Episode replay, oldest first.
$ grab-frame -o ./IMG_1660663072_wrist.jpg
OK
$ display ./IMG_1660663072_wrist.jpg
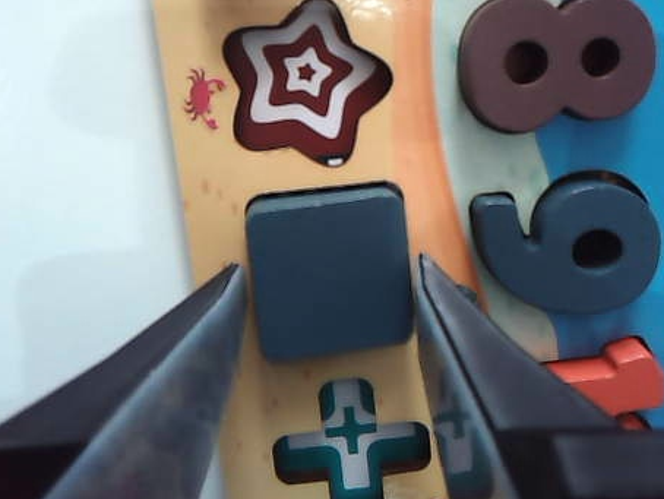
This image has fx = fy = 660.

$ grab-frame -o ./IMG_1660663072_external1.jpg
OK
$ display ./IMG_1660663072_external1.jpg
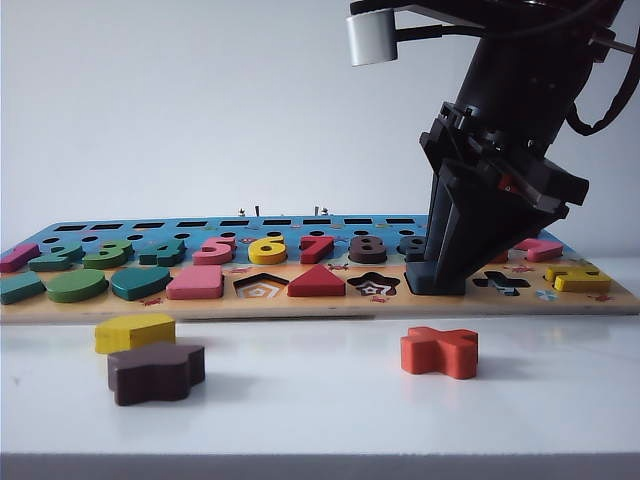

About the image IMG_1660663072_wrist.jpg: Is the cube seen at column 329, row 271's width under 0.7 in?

No.

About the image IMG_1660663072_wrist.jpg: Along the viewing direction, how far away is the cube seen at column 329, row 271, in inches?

5 in.

